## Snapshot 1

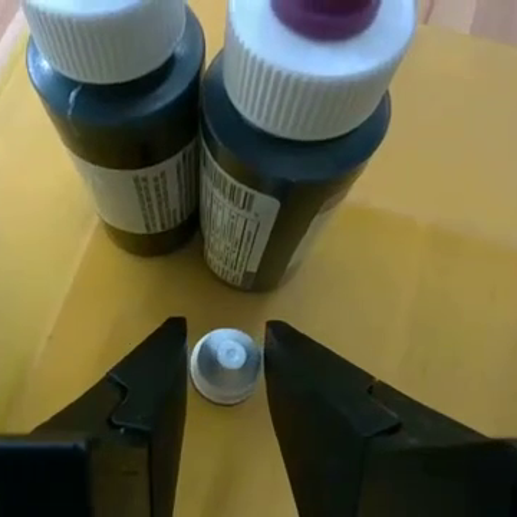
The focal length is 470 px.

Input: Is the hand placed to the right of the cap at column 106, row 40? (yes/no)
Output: yes
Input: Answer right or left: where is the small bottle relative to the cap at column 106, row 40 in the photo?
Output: right
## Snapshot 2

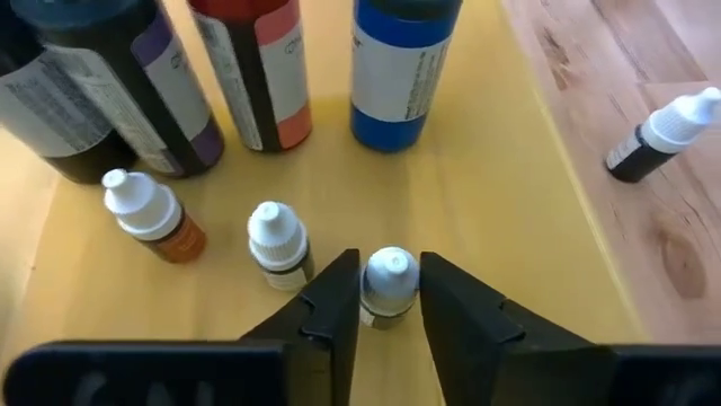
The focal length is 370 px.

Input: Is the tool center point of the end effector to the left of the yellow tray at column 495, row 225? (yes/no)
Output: yes
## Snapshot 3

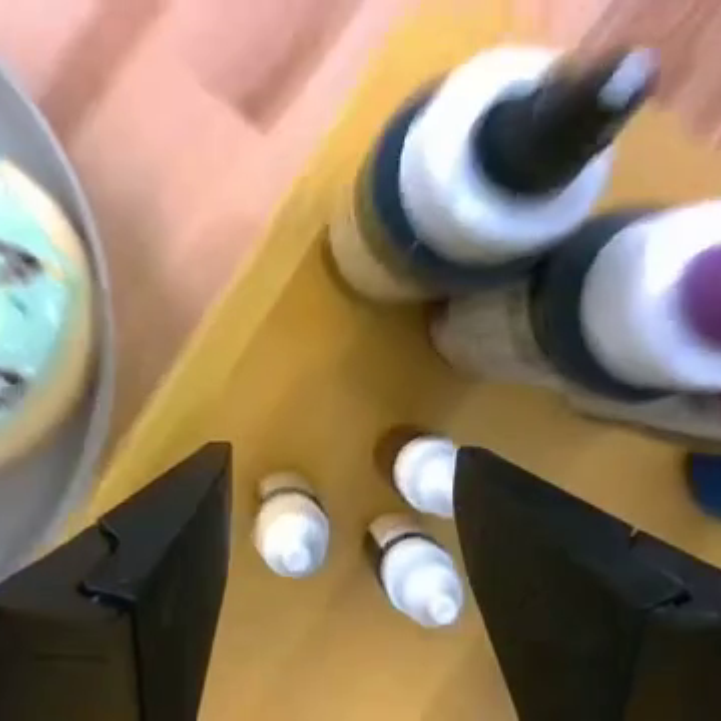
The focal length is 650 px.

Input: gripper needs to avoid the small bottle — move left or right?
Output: right
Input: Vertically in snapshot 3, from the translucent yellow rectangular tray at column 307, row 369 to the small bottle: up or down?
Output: down
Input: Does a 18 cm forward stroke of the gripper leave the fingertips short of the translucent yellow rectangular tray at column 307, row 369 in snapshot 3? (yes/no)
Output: no
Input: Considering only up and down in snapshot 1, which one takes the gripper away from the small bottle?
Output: down
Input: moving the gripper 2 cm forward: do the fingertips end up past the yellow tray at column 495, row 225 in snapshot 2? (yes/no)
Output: no
